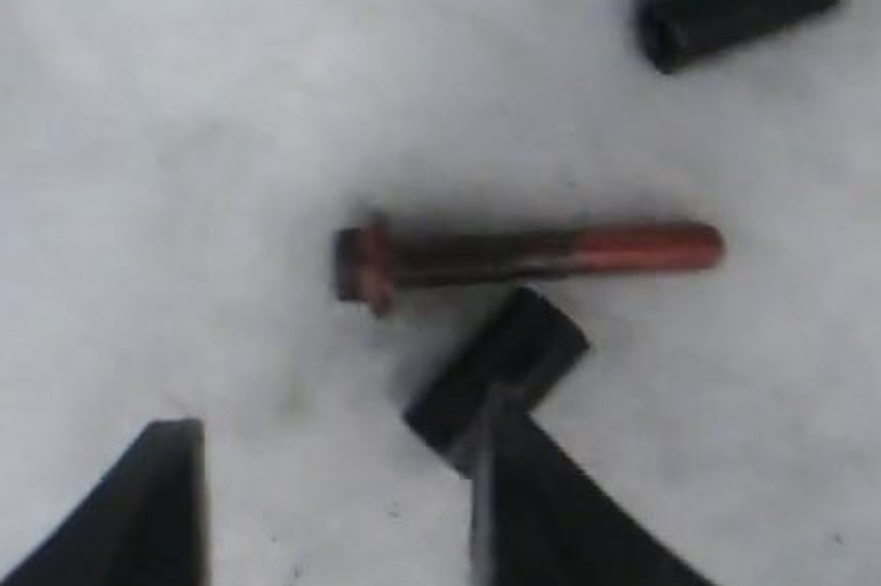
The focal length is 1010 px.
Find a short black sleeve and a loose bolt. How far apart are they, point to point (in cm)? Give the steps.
Short black sleeve: at (500, 373), depth: about 19.8 cm
Loose bolt: at (523, 253), depth: about 20.5 cm
Difference across the image: about 2.4 cm
Depth difference = 20.5 - 19.8 = 0.7 cm
Distance = sqrt(difference across the image^2 + depth difference^2) = sqrt(2.4^2 + 0.7^2) = 2.5 cm
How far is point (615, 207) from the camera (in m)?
0.212
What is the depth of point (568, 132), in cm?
21.3
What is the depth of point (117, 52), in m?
0.204
